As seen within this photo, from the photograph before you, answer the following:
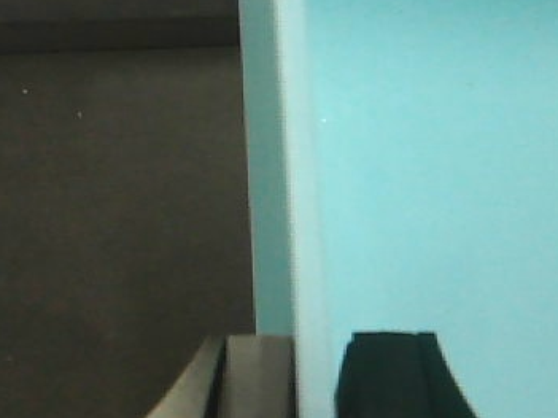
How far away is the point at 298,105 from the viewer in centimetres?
12.3

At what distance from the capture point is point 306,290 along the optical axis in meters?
0.109

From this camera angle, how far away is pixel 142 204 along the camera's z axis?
28.64 inches

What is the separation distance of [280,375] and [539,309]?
13.1cm

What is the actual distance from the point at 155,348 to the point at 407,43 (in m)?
0.446

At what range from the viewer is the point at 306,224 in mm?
117

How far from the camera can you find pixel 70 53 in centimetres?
84.6

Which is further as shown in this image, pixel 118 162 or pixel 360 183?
pixel 118 162

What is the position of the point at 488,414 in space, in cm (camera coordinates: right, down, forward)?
(5.4, 5.3, 20.6)

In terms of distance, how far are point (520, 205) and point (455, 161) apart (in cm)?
2.2

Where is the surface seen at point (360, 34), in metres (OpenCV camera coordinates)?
(0.024, -0.052, 0.232)

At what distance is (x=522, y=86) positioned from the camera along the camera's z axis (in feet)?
0.738

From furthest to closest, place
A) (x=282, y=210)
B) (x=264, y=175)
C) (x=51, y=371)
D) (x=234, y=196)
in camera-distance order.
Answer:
1. (x=234, y=196)
2. (x=51, y=371)
3. (x=264, y=175)
4. (x=282, y=210)

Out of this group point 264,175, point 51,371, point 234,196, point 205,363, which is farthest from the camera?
point 234,196

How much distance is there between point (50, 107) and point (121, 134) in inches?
3.53

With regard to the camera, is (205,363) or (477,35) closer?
(205,363)

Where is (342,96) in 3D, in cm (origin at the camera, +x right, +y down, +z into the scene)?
(1.9, -3.3, 22.8)

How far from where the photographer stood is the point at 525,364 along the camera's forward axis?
0.688 ft

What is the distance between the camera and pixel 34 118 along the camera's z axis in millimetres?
814

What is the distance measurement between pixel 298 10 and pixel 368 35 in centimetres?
10.9

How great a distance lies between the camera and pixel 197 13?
852 mm

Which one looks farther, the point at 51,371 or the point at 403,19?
the point at 51,371

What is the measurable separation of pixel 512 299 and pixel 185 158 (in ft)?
1.967
